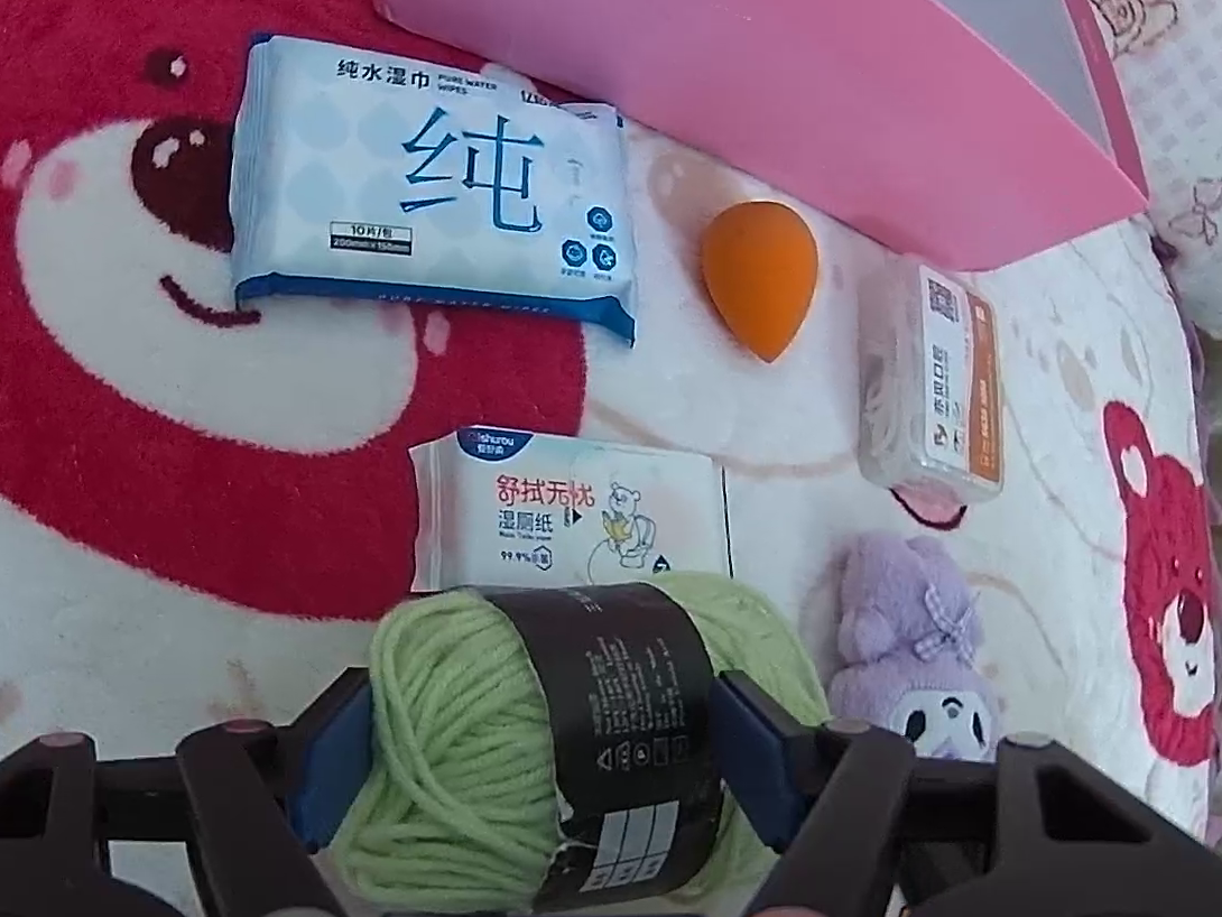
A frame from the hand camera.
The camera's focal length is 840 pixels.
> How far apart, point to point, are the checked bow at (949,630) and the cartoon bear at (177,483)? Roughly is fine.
238 millimeters
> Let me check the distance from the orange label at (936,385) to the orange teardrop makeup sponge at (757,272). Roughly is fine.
87 millimeters
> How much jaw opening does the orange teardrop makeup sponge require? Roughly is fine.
44 millimeters
